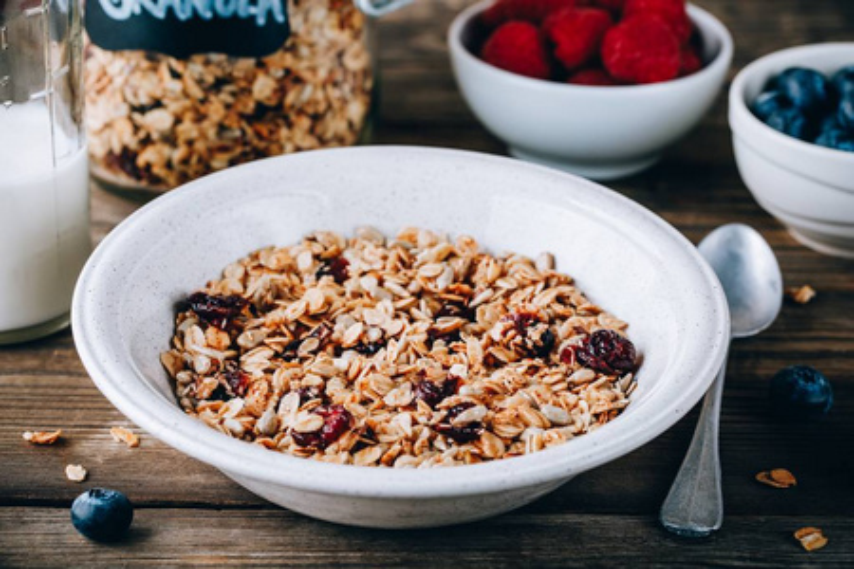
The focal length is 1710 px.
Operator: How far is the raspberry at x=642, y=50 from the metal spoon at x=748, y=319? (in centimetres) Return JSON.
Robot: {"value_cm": 10.3}
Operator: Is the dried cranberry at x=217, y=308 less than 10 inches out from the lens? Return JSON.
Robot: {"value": false}
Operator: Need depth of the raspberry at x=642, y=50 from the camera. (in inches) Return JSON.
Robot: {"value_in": 22.1}
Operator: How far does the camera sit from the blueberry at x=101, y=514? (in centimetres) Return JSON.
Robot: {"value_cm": 42.3}
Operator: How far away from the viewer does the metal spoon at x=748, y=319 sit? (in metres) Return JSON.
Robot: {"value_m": 0.515}
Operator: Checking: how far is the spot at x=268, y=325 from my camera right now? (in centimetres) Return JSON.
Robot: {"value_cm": 47.7}
